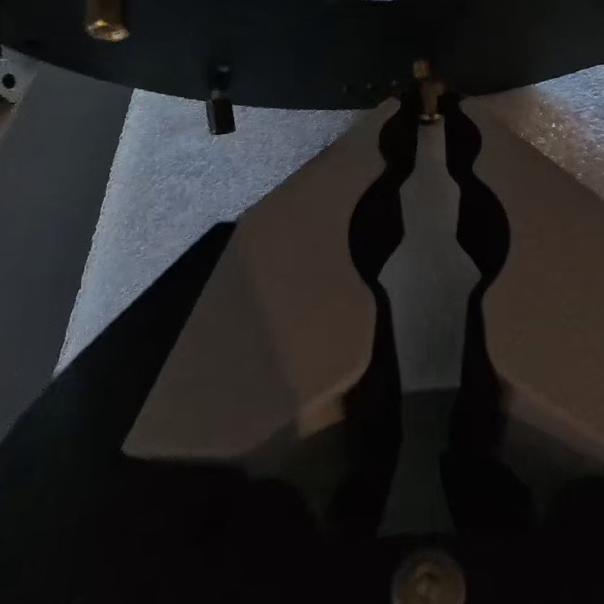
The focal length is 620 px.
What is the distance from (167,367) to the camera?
82mm

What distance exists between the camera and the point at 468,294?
0.479 feet

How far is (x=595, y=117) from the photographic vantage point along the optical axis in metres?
0.146

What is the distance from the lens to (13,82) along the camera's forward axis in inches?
30.48

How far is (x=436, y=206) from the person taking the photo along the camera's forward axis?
6.12 inches

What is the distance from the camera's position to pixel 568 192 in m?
0.093
